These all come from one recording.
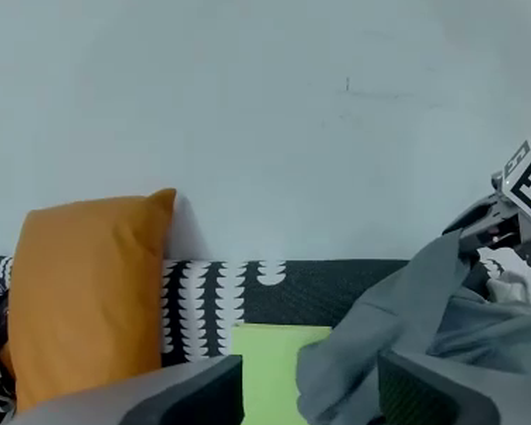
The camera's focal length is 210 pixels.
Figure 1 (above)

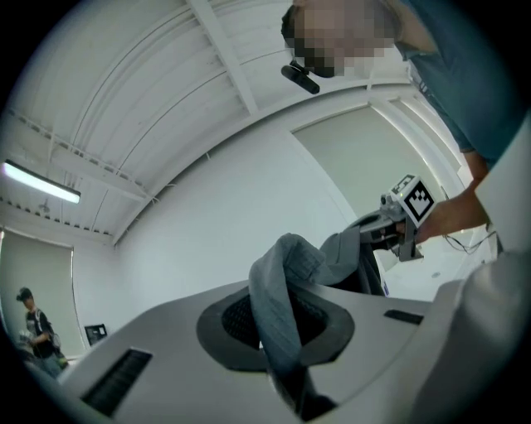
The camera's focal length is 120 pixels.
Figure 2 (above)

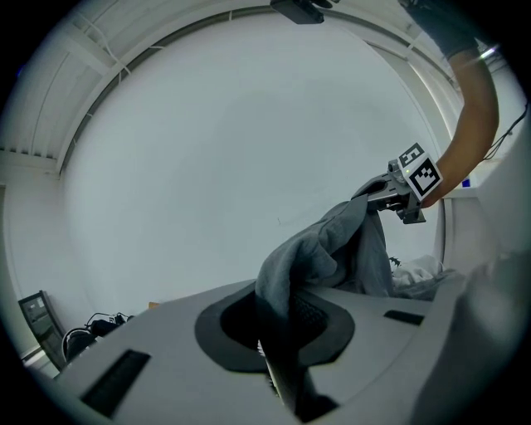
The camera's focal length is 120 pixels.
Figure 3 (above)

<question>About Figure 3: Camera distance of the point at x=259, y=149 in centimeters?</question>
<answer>about 37.5 cm</answer>
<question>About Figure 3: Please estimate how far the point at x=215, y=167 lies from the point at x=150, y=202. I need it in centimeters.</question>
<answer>about 30.6 cm</answer>
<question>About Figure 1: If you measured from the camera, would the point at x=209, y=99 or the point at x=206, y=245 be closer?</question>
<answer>the point at x=209, y=99</answer>
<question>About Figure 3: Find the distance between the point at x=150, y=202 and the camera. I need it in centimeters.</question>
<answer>about 38.4 cm</answer>
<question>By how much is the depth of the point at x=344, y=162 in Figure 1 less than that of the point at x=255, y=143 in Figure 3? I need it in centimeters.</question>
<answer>5.8 cm</answer>
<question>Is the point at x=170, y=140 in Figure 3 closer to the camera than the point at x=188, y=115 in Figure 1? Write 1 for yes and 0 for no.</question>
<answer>0</answer>
